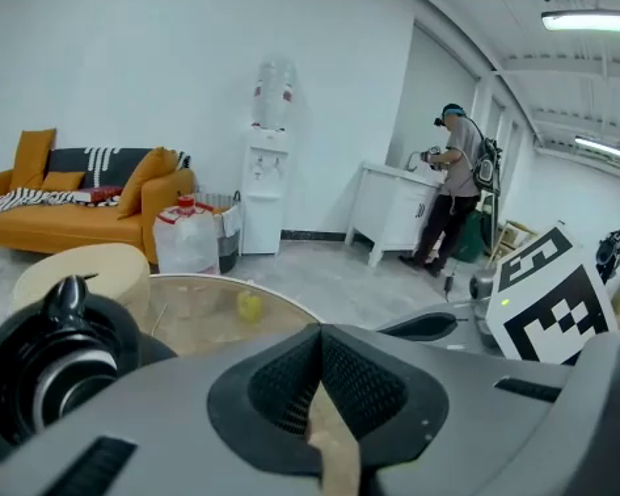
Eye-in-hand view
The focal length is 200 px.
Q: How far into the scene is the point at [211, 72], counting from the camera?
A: 0.985 m
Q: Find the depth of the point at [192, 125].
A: 1.120 m
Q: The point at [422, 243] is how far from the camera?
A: 1.635 m
